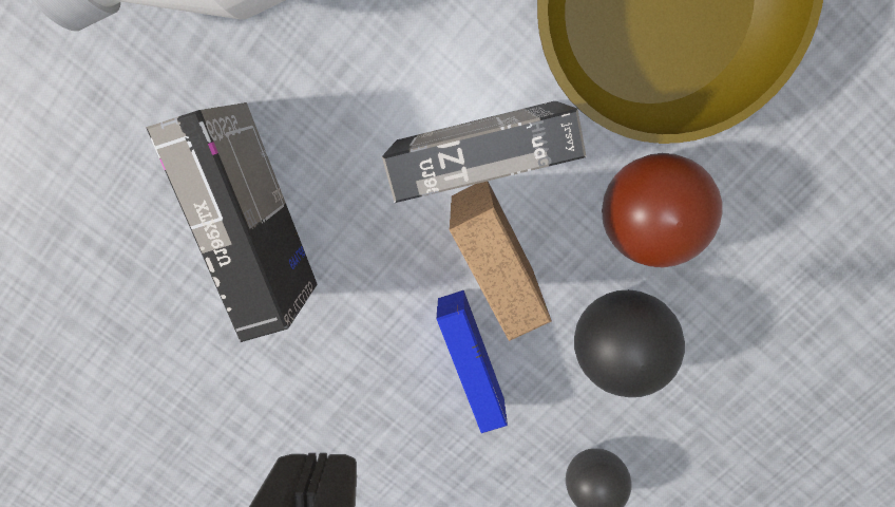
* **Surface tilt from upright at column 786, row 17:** 21 deg
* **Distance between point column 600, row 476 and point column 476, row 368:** 6.9 centimeters
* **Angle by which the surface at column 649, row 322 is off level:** 48 deg
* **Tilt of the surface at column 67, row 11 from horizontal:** 54 deg
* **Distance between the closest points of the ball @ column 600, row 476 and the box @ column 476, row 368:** 3.7 centimeters
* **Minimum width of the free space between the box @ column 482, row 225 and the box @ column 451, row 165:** 0.7 centimeters
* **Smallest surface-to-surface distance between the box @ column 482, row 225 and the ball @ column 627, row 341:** 2.1 centimeters
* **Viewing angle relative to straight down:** 17 deg
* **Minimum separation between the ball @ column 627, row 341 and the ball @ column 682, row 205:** 1.2 centimeters
